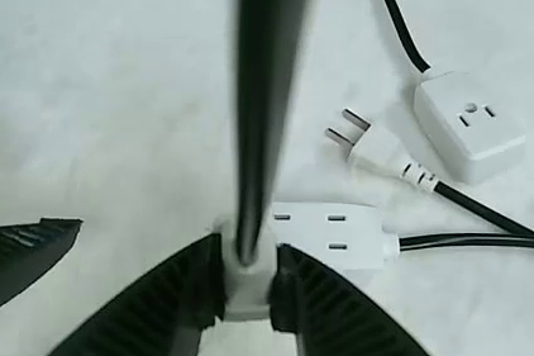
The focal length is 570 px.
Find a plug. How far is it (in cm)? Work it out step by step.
Location: (480, 141)
Edges: (438, 76), (500, 171)
Size in pixels = √((500 − 438)² + (171 − 76)²) = 113 px
Actual size ≈ 4.9 cm
Distance from the camera = focal length × actual size / size in pixels = 570 × 4.9 / 113 = 24.7 cm
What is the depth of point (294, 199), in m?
0.248
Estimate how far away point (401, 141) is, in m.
0.259
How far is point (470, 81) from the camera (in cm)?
25.1
